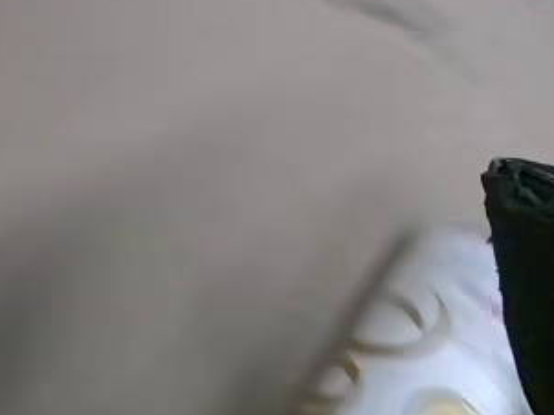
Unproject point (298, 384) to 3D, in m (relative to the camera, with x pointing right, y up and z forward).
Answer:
(0.005, -0.044, 0.193)

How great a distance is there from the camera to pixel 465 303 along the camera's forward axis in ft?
0.721

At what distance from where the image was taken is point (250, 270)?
0.208 m

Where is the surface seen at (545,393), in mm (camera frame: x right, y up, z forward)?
(30, -21, 91)

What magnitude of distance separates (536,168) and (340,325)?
0.118m

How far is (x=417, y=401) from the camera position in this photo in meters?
0.186

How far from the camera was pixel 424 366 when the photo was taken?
0.196m

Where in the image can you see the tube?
(391, 414)

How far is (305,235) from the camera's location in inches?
8.84

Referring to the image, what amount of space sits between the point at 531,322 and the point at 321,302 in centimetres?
12.0

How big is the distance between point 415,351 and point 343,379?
0.022m

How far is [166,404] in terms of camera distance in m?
0.172

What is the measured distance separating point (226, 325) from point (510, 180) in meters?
0.107

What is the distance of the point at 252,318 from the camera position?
0.199m

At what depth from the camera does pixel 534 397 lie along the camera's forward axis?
0.307 feet
